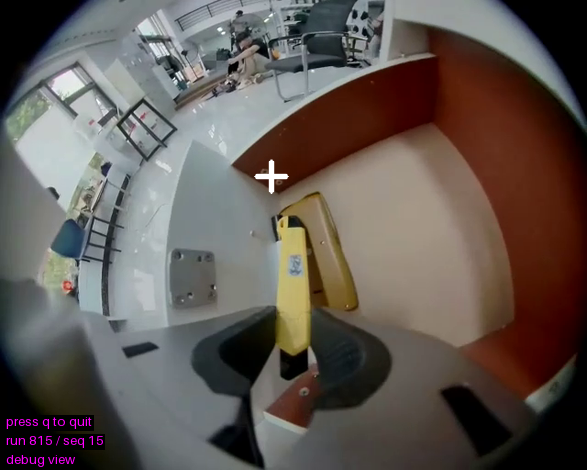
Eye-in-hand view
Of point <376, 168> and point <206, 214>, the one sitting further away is point <376, 168>.
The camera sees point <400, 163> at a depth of 14.5cm.
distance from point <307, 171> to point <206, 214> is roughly 15.6cm
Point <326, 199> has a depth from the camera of 19.6cm.
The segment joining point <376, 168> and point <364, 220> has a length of 7.6cm.
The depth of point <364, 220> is 16.5cm.
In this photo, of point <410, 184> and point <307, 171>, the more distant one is point <307, 171>.
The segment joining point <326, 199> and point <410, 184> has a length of 11.5cm.
